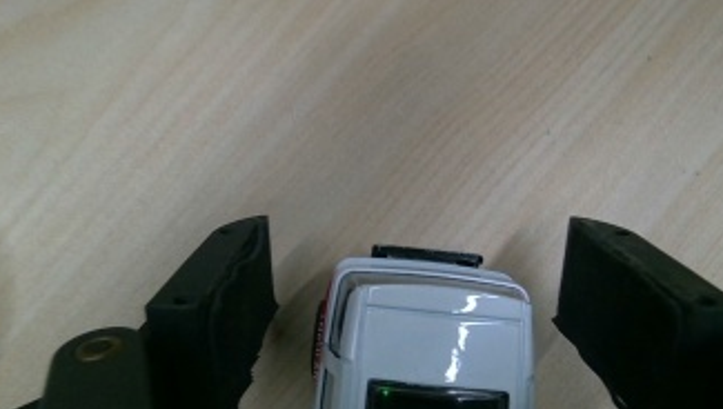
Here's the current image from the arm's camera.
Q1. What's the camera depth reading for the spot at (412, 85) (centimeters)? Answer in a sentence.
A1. Its depth is about 12 cm.

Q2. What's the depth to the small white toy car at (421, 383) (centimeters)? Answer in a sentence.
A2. It's 8 cm away.

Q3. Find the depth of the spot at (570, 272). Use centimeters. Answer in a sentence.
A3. The spot at (570, 272) sits about 9 cm away.

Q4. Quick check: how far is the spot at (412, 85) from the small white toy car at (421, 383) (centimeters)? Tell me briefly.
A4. Approximately 7 cm.

